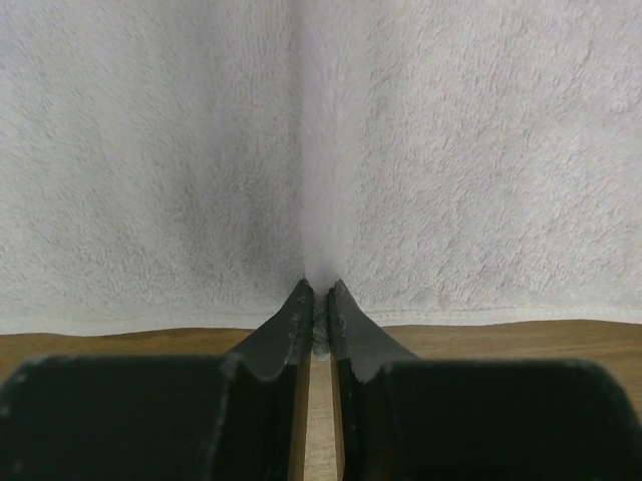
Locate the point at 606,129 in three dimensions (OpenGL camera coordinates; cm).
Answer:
(10.3, 4.0, -14.0)

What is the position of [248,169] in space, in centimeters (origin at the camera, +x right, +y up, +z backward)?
(-2.7, 2.5, -14.0)

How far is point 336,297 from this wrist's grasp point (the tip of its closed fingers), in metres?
0.030

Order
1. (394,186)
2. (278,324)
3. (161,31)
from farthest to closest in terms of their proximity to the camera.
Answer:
1. (394,186)
2. (161,31)
3. (278,324)

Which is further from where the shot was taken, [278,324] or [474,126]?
[474,126]

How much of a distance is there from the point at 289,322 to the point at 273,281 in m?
0.054

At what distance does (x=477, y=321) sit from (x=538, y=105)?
0.087 m

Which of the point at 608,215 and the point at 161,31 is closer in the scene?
the point at 161,31

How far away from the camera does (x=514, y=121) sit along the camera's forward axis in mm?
137

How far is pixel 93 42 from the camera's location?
0.121 m

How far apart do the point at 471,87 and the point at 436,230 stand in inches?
2.06

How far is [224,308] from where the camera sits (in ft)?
0.501

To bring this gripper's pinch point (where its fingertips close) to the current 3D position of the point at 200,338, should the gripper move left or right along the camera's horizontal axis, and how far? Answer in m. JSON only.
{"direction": "left", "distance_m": 0.047}

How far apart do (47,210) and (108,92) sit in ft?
0.152

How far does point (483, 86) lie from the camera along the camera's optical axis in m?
0.133

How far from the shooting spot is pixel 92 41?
0.121m

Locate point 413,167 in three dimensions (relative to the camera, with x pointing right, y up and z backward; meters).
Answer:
(0.033, 0.026, -0.142)

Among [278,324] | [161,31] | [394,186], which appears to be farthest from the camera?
[394,186]

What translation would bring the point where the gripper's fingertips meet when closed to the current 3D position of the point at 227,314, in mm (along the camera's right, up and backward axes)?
(-36, -12, -4)

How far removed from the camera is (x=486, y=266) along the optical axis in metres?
0.155

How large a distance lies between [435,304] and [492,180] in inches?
2.11

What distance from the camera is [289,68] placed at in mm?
129

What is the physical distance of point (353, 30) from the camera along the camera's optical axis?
0.125m

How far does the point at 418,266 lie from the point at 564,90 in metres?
0.080

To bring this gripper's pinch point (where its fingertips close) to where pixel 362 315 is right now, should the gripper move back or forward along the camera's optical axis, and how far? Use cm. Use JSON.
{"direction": "back", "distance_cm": 4.5}

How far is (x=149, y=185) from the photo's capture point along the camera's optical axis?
0.137 m
